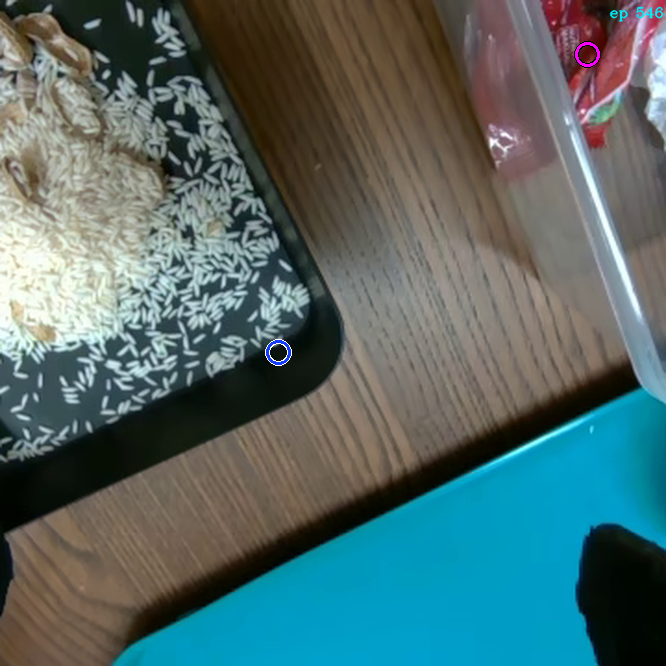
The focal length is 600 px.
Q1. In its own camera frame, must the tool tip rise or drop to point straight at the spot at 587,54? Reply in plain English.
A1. Head up to aim at the spot at 587,54.

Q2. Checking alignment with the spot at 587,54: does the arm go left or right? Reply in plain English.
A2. For the spot at 587,54, it's right.

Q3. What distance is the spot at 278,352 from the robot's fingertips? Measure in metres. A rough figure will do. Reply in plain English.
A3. That's about 0.17 metres.

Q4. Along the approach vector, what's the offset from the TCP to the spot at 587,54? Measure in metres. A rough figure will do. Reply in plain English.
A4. Approximately 0.16 metres.

